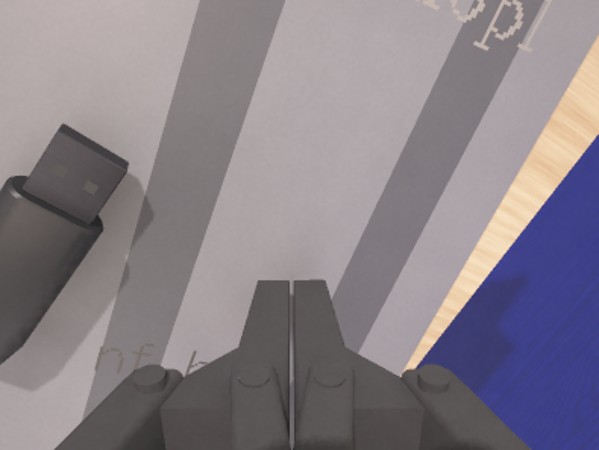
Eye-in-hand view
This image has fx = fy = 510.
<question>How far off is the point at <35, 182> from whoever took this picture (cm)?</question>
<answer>8.1 cm</answer>
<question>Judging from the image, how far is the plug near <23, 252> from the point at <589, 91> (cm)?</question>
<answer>11.0 cm</answer>
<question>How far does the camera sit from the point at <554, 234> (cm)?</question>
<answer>45.6 cm</answer>
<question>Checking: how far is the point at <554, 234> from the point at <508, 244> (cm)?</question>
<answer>38.2 cm</answer>
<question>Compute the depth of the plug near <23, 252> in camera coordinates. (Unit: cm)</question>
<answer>8.3 cm</answer>
